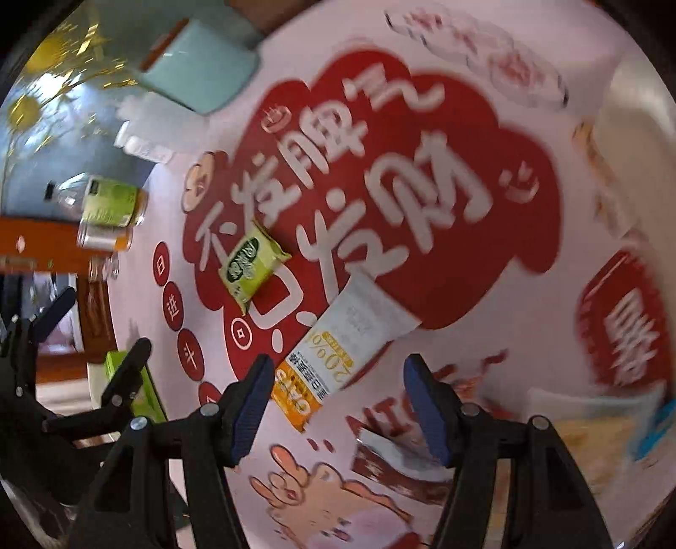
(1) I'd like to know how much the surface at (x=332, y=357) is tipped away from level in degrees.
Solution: About 4°
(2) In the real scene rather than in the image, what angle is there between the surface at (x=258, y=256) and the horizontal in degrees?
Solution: About 6°
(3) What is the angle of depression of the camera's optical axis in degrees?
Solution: About 65°
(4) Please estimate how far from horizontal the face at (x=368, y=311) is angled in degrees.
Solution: About 31°
